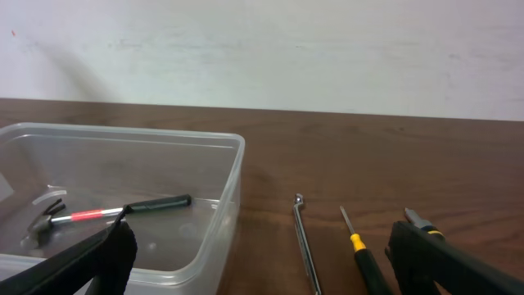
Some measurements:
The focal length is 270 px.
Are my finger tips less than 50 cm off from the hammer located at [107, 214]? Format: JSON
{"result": true}

